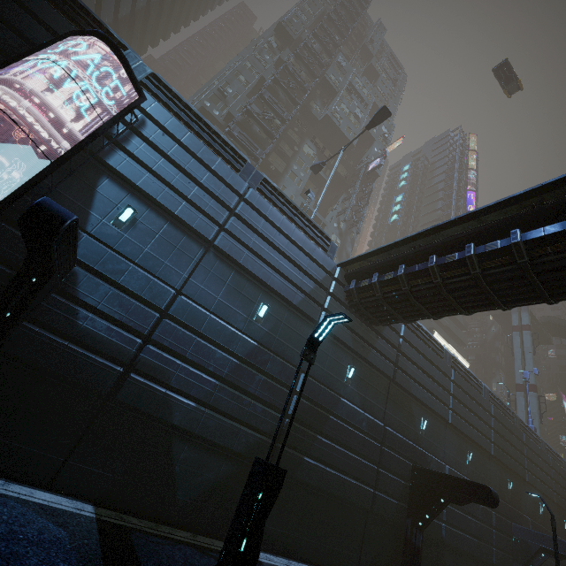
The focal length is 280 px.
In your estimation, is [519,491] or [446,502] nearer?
[446,502]

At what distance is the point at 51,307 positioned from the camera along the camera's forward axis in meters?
7.63

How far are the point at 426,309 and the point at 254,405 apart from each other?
27.5 ft

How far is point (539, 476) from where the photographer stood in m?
23.9

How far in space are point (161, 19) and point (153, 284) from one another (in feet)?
158

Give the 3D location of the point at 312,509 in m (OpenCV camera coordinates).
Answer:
(1.15, 8.82, 11.01)

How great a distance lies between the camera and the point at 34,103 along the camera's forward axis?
852cm

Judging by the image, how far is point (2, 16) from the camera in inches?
337

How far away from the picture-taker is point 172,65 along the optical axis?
68188 millimetres

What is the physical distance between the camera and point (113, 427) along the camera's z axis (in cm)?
798

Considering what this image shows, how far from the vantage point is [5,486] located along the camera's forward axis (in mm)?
6242

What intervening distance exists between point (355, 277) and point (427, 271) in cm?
376

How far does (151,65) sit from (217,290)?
2928 inches

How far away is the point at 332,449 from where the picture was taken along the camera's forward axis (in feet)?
39.2

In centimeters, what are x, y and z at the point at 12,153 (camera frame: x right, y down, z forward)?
(-788, -378, 825)

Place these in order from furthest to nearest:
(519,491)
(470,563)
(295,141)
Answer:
(295,141) > (519,491) > (470,563)

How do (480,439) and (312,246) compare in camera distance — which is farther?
(480,439)

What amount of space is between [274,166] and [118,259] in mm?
29003

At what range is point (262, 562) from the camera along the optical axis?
8.52m

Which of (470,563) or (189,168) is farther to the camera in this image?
(470,563)

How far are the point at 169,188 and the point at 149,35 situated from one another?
144ft

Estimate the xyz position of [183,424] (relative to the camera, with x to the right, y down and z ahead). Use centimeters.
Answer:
(-311, 441, 885)

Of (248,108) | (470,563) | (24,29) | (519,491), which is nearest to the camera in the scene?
(24,29)
